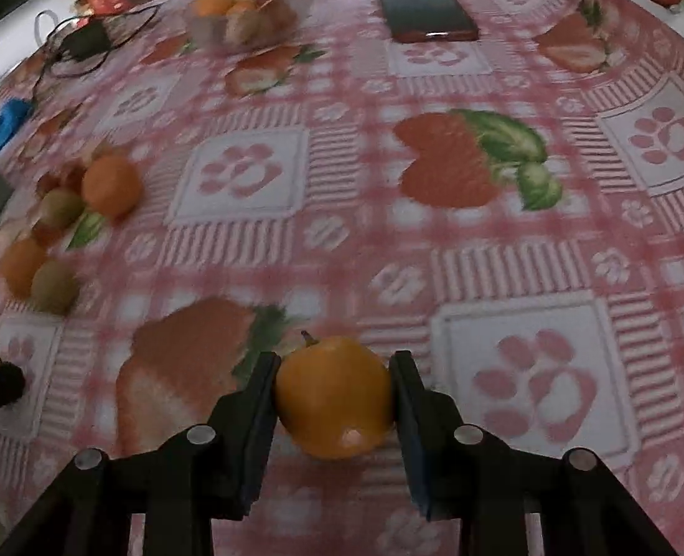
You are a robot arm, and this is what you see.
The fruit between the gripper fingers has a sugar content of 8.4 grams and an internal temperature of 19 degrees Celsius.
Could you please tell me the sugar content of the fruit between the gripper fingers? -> The fruit has a sugar content of 8.4 grams.
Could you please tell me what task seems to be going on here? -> Gripping a small orange fruit
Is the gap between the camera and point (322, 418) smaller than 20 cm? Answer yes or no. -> yes
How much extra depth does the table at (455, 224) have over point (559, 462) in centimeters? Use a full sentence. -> With point (559, 462) set to zero depth, the table at (455, 224) sits at 9.6 cm.
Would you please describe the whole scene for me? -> A black two-fingered gripper is closed around a small, round orange fruit over a table with a red and white checked cloth. The cloth is printed with paw prints, strawberries and small flowers. More small round items in orange, green and dark red sit to the left, and a dark flat object and some other items are near the far edge.
